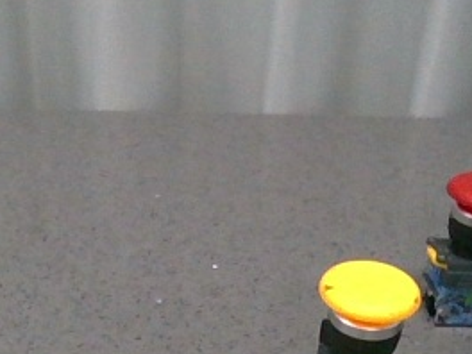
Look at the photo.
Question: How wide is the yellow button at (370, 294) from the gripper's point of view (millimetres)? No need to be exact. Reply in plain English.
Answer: roughly 37 millimeters

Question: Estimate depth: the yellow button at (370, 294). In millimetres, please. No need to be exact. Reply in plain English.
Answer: Around 273 millimeters.

